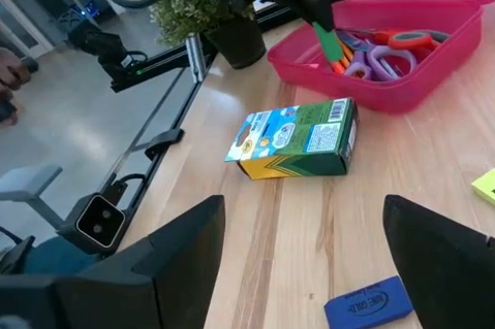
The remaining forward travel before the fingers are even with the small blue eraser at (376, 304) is 5.1 centimeters.
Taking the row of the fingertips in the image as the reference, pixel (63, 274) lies below it.
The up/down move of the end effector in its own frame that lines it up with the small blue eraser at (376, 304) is 9.4 centimeters down.
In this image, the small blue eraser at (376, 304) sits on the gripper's right.
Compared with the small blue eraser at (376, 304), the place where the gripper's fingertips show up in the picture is higher.
